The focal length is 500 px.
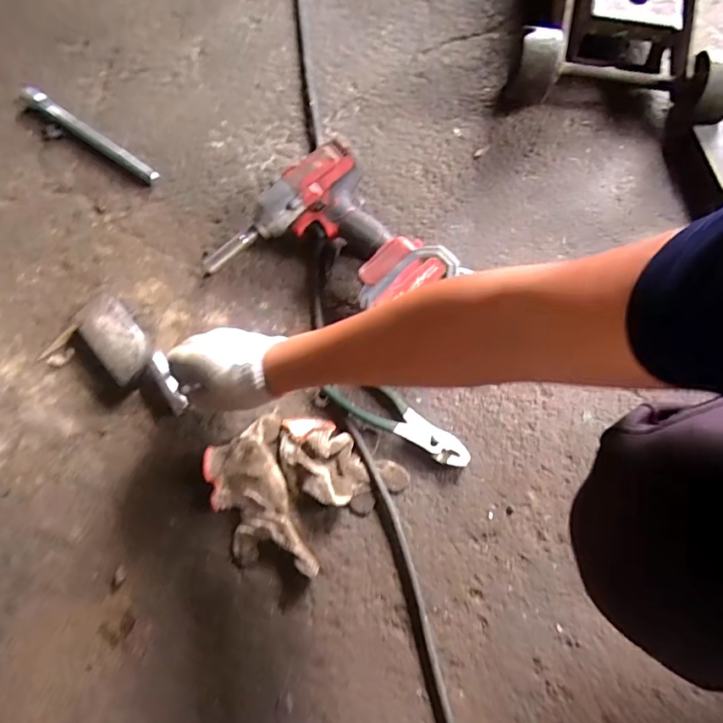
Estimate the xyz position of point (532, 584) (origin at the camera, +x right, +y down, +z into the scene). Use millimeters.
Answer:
(188, 245, 548)

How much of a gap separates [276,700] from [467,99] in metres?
0.811

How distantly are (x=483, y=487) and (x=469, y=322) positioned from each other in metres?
0.280

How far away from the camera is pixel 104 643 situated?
1.759ft

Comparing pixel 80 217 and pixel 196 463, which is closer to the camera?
pixel 196 463

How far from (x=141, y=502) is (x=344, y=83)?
654mm

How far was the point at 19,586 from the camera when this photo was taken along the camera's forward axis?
554mm

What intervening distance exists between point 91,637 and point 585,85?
92.1 cm

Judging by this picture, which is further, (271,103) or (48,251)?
(271,103)

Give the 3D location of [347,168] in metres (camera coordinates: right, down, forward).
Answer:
(-0.017, -0.239, 0.619)

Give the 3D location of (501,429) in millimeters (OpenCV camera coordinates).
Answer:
(167, 81, 595)

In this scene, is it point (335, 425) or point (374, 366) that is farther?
point (335, 425)

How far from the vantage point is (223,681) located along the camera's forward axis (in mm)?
530

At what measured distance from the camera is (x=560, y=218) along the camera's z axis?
0.672 metres

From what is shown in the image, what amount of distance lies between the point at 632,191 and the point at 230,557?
698mm

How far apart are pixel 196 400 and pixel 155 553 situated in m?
0.176

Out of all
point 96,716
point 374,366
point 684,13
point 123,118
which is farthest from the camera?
point 123,118

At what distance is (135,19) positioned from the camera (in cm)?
80.2

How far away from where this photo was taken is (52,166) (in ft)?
2.382

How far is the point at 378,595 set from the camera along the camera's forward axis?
1.789 ft

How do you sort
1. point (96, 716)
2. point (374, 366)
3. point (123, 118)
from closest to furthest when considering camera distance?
1. point (374, 366)
2. point (96, 716)
3. point (123, 118)

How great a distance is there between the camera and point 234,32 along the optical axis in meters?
0.796

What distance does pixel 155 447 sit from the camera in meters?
0.594
